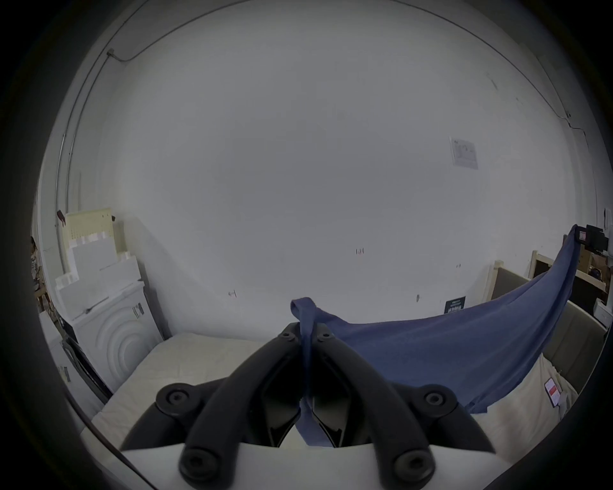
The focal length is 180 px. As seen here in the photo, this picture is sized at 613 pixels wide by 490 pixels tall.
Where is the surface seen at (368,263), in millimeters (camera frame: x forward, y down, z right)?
(800, 84, 282)

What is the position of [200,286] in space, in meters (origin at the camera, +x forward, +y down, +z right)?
(0.877, 0.227, -0.593)

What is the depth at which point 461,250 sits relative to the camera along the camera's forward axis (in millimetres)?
762

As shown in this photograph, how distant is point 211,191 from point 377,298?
0.971 meters

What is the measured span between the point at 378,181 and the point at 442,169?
37.8 centimetres

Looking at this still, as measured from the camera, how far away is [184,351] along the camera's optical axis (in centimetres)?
70.2

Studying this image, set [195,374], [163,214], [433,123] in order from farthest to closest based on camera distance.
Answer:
[163,214] → [433,123] → [195,374]

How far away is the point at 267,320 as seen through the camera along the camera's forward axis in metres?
0.887

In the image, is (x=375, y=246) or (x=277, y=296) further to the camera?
(x=277, y=296)

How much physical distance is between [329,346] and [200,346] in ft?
3.348

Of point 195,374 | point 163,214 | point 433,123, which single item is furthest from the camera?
point 163,214

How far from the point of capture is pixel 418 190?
2.371ft

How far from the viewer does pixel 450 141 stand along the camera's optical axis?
65.2cm

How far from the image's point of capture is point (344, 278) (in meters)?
0.819

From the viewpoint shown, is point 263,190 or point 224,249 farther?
point 224,249

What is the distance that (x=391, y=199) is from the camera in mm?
740

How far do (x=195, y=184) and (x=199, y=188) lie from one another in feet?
0.119

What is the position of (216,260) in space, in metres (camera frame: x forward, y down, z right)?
(0.840, 0.078, -0.454)

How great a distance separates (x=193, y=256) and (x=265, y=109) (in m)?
0.826

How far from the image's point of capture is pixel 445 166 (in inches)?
26.96

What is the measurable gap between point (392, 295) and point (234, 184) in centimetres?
93.4

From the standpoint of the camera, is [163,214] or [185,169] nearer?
[185,169]

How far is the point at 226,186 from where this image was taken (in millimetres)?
765
